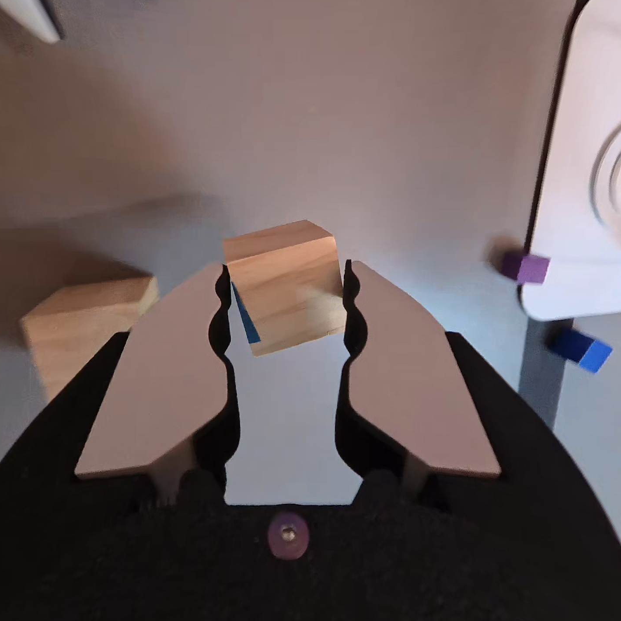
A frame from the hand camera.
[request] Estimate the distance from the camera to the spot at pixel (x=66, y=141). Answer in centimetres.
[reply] 17.0cm
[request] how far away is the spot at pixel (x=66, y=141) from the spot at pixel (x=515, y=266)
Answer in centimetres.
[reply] 29.4cm
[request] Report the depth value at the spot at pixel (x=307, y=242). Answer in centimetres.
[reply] 12.0cm
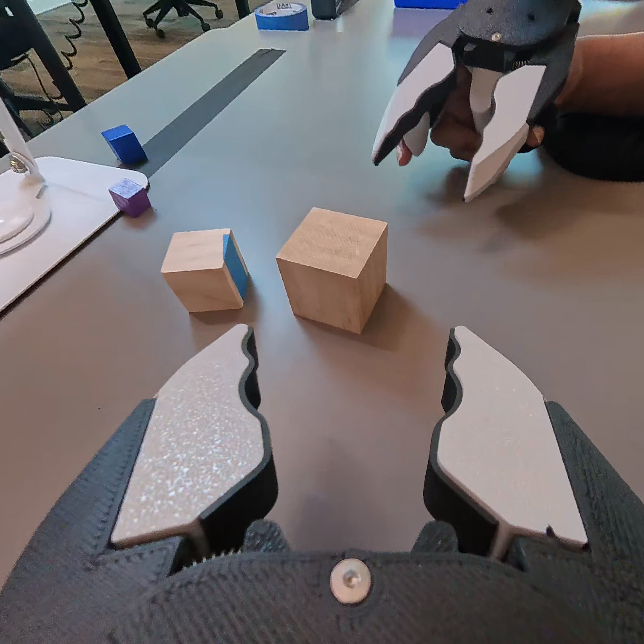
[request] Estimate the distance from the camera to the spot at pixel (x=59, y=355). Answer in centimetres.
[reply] 24.1cm
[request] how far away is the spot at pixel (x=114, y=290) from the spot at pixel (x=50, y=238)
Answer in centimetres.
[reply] 9.6cm
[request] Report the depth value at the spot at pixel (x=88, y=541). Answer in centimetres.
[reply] 5.9cm
